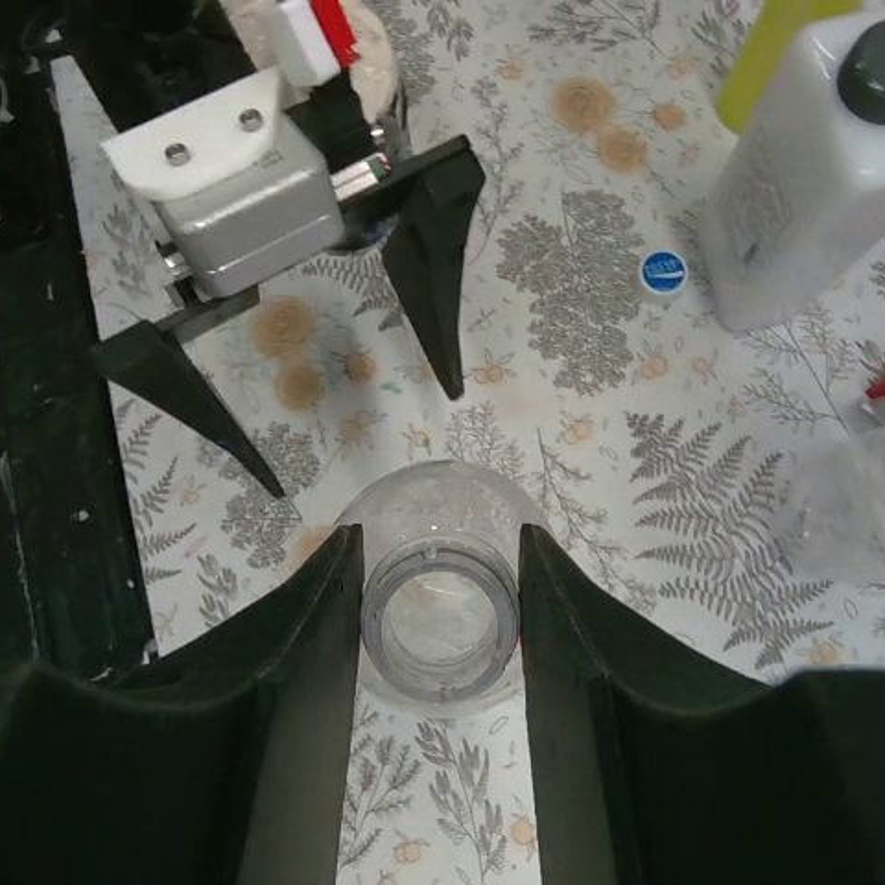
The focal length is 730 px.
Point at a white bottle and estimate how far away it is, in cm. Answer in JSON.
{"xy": [828, 176], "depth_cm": 28.1}
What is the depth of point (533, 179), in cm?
45.3
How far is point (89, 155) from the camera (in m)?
0.479
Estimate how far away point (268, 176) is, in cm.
17.0
